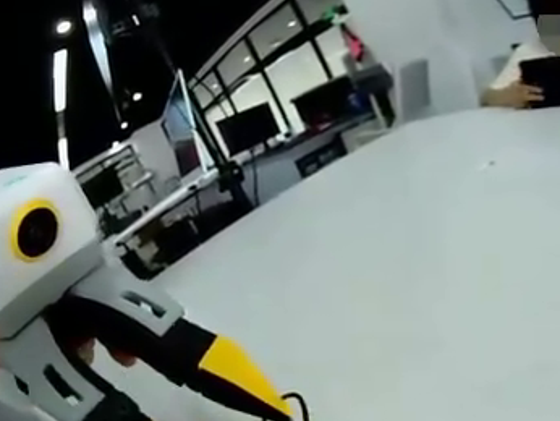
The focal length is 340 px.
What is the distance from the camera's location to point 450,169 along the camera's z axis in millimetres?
446

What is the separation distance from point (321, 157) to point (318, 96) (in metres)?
1.271

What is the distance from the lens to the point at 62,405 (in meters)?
0.102

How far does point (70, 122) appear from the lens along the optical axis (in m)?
3.645

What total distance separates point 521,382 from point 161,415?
0.790 feet

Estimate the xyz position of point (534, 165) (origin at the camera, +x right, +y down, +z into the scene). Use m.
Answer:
(0.310, -0.070, 0.336)

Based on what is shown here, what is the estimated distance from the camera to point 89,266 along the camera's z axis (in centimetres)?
16.0

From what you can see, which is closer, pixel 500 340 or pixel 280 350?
pixel 500 340

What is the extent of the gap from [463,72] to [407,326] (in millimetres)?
2225

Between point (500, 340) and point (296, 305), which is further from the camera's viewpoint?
point (296, 305)

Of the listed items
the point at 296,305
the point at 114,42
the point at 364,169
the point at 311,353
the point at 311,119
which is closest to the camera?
the point at 311,353

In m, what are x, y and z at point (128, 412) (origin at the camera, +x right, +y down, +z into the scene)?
(-0.063, 0.077, 0.109)

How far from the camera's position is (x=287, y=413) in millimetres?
129

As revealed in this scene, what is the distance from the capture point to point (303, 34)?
10.678 feet

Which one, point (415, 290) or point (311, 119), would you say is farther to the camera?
point (311, 119)

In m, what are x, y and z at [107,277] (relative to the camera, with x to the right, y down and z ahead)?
(-0.094, 0.033, 0.165)

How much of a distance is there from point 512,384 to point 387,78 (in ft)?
7.719

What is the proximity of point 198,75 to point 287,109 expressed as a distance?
1442 millimetres

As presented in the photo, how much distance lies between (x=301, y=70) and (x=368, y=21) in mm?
1456

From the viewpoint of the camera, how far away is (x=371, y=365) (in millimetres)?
178

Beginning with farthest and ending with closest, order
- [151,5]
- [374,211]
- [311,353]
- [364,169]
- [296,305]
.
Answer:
[151,5], [364,169], [374,211], [296,305], [311,353]

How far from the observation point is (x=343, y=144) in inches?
86.68

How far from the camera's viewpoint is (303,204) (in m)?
0.595
